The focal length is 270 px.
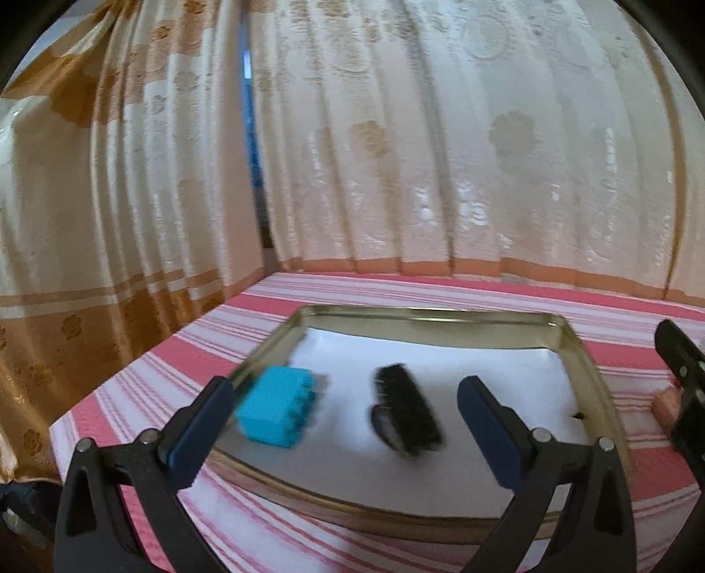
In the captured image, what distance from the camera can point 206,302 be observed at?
66.6 cm

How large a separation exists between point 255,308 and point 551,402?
43.0 cm

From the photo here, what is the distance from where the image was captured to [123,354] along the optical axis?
0.746 metres

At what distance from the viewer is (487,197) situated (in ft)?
1.198

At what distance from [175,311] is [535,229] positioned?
99.9cm

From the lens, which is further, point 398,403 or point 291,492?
point 398,403

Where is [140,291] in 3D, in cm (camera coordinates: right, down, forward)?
(-77.2, -3.8, 80.6)

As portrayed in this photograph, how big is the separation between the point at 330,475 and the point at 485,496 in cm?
10.2

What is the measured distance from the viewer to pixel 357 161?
0.436 m

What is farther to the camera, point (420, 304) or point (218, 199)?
point (218, 199)

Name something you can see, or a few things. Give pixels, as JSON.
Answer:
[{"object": "tray", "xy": [591, 370]}]

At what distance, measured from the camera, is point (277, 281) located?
21.63 inches

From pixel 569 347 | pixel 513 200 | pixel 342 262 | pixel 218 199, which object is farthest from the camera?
pixel 342 262

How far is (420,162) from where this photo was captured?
1.243 feet

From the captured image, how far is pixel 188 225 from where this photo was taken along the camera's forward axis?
58.5 centimetres

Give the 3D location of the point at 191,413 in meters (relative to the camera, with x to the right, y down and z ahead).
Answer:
(-0.051, 0.037, 0.073)

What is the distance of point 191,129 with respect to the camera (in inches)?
20.16

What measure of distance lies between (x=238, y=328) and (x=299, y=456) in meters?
0.257
